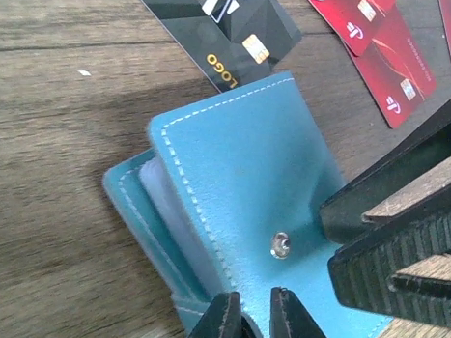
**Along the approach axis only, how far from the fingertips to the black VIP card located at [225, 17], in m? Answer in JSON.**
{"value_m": 0.092}

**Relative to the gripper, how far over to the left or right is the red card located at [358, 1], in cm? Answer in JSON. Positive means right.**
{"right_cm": 5.3}

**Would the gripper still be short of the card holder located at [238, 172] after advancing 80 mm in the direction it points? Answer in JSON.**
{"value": false}

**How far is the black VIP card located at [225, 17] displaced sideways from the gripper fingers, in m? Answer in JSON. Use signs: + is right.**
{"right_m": -0.012}

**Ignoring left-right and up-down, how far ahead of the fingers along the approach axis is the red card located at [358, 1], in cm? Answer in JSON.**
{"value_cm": 14.1}

